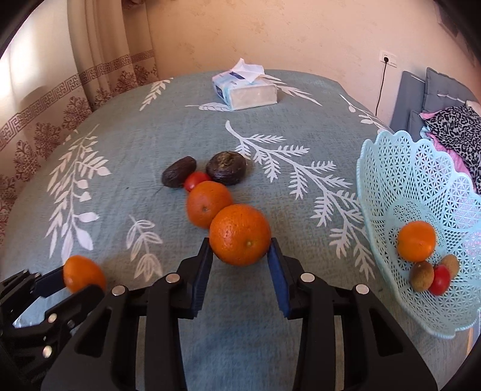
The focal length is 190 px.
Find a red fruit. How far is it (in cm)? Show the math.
Location: (197, 177)
Endpoints: (183, 186), (206, 174)
Span in the image = sqrt((206 - 183)^2 + (186 - 174)^2) = 26 px
True span ≈ 2.5 cm
Distance from the camera = focal length * true span / span in the image = 190 * 2.5 / 26 = 18.3 cm
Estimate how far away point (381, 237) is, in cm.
13.0
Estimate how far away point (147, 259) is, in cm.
14.0
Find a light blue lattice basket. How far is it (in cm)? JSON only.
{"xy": [390, 200], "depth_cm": 15.2}
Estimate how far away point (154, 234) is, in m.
0.16
